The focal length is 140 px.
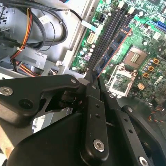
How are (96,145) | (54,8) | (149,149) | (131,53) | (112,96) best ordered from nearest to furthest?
(96,145)
(149,149)
(112,96)
(54,8)
(131,53)

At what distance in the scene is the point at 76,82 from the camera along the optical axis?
115 millimetres

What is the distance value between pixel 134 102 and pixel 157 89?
66 mm

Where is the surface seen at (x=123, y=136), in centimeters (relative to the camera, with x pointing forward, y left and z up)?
(7.4, -2.2, -3.0)

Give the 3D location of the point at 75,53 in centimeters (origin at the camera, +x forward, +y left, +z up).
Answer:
(30.2, 1.5, 6.4)

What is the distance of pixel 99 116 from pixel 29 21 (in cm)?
21.8

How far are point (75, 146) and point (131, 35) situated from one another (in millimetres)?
260

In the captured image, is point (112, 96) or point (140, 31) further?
point (140, 31)

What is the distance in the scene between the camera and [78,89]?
112 millimetres

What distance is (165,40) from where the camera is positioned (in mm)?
270

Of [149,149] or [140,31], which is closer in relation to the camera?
[149,149]

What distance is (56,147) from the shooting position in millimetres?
61

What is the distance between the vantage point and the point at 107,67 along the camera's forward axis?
30.7 centimetres

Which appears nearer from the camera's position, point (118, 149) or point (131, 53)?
point (118, 149)

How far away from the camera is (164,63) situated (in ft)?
0.969

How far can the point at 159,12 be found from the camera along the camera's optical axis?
0.806 feet

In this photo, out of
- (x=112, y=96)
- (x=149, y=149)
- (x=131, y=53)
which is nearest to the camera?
(x=149, y=149)

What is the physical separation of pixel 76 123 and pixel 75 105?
1.21 inches

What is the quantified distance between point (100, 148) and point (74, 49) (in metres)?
0.262

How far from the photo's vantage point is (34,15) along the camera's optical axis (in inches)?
9.69

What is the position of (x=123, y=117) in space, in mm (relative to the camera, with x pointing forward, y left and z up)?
(90, -27, -23)

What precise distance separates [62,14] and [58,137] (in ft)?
0.851

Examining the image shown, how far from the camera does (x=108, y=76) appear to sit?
1.040ft
